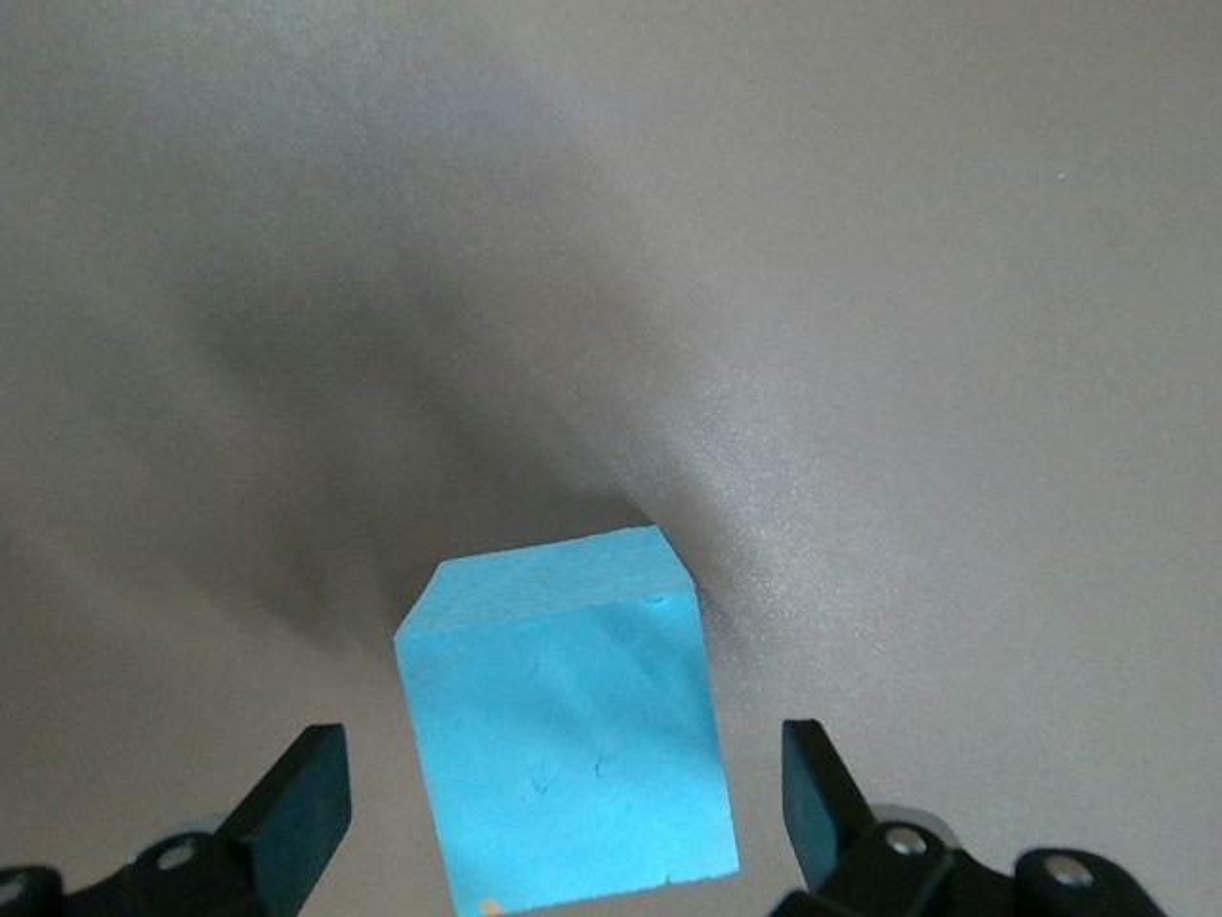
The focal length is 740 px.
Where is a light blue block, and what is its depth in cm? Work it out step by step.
Pixel: (554, 667)
Opposite edges: (419, 747), (708, 696)
Apparent size = √((708 − 419)² + (747 − 696)²) = 293 px
True size ≈ 5.7 cm
Distance from the camera = focal length × true size / apparent size = 740 × 5.7 / 293 = 14.4 cm
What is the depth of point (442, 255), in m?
0.187
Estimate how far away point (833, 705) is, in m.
0.208
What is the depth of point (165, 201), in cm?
18.2
